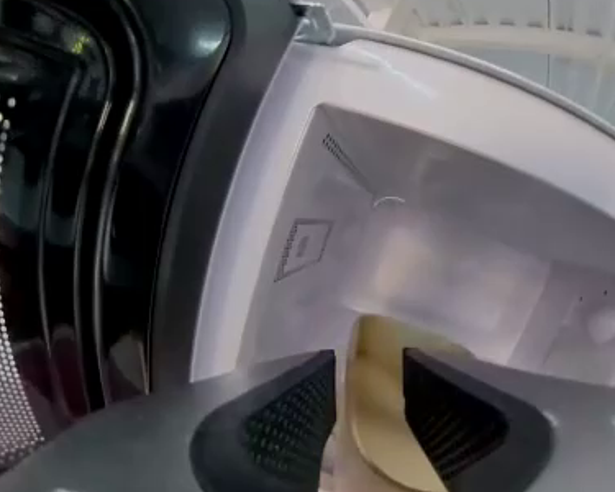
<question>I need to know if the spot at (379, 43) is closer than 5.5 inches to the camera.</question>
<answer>Yes.</answer>
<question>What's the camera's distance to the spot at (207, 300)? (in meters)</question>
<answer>0.097</answer>
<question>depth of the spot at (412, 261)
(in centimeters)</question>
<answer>33.9</answer>
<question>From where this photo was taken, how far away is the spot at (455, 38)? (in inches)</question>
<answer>58.7</answer>
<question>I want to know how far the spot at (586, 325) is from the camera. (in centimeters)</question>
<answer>14.8</answer>
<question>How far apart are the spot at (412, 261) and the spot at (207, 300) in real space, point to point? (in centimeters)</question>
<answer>30.9</answer>
